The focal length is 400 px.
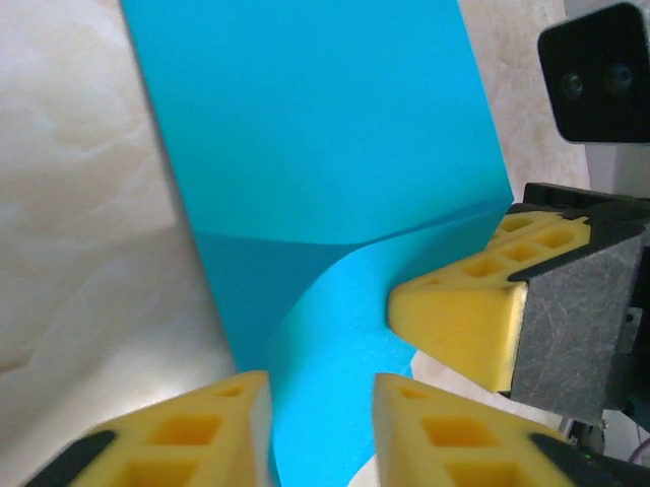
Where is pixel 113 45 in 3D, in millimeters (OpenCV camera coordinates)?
(-57, -56, 109)

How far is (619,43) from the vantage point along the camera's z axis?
0.12m

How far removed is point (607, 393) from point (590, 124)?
3.61 inches

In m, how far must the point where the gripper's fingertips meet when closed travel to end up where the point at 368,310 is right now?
0.04

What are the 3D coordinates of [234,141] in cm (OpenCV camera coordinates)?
(-2.5, -3.1, 11.8)

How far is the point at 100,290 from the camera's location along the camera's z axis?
0.342 ft

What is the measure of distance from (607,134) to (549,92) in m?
0.03

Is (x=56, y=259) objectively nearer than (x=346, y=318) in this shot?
Yes

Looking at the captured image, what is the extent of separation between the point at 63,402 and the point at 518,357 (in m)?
0.12

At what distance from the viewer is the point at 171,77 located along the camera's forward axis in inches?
4.54

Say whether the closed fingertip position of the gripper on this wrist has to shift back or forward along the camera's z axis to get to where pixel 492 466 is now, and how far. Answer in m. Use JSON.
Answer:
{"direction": "back", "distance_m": 0.034}

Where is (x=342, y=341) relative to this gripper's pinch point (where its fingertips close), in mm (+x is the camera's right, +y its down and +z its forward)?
(7, -4, 34)

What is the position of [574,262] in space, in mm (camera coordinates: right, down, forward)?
(67, 4, 103)

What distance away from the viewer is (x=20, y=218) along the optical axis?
0.09m

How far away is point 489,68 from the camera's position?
0.947 feet

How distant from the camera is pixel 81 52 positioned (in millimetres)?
104

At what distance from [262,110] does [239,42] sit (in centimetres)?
2.1

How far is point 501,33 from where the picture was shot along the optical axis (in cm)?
30.9

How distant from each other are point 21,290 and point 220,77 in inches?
3.01

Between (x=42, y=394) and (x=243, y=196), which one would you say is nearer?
(x=42, y=394)

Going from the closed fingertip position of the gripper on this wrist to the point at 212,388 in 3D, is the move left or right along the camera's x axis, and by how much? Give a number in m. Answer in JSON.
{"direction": "left", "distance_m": 0.023}

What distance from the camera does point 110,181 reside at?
0.11m

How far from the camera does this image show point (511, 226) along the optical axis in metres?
0.14
